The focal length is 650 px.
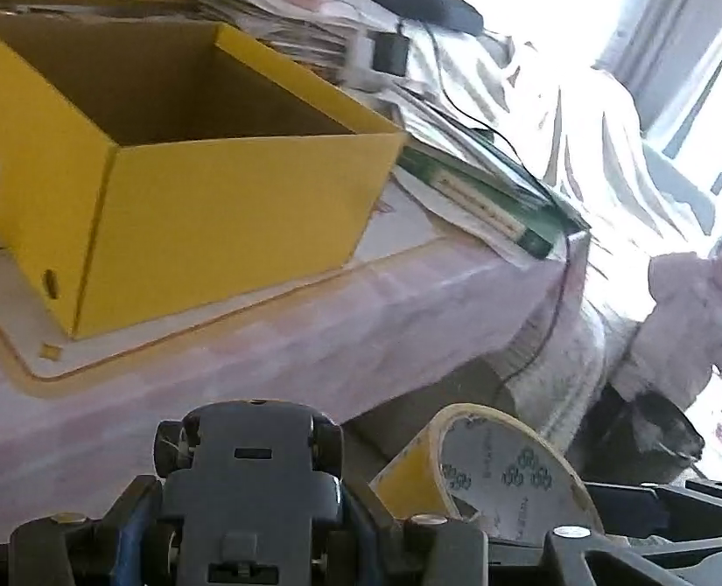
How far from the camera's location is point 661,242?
2.608m

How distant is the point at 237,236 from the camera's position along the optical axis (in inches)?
15.27

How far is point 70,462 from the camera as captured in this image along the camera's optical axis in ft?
0.990

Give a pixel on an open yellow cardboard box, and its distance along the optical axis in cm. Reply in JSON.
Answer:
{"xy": [174, 166], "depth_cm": 30.5}

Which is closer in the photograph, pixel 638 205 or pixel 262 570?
pixel 262 570

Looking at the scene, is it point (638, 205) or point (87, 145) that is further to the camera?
point (638, 205)

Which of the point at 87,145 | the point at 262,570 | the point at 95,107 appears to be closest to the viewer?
the point at 262,570

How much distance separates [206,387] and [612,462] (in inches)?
62.41

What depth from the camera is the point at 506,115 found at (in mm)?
1917

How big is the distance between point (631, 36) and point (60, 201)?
12.531ft

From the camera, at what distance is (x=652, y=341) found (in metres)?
1.660

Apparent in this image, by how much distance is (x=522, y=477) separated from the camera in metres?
0.243

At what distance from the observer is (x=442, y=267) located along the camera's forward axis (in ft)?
1.916

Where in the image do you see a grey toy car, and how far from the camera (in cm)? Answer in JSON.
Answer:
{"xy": [248, 516], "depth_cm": 12.5}

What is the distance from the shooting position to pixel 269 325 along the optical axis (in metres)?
0.414

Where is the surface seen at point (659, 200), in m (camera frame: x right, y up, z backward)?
(1.431, 0.446, -2.868)

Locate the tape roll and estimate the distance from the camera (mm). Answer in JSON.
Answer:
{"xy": [485, 468], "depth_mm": 242}

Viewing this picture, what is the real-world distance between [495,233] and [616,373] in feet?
3.951

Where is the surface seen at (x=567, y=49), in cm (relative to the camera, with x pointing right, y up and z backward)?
(98.8, 112.1, -279.2)

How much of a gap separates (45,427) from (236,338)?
13.8cm
